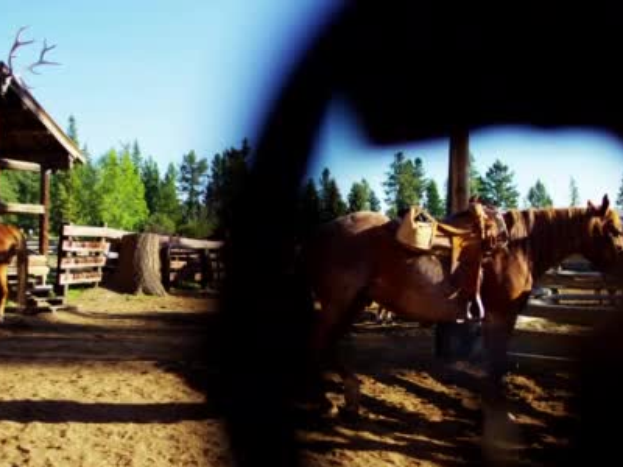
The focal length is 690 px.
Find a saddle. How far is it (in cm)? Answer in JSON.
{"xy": [458, 248], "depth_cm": 448.9}
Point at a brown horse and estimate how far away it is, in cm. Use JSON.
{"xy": [427, 279], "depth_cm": 449.7}
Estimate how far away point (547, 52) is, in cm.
181.0
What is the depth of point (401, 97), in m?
1.81
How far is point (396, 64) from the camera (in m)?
1.79
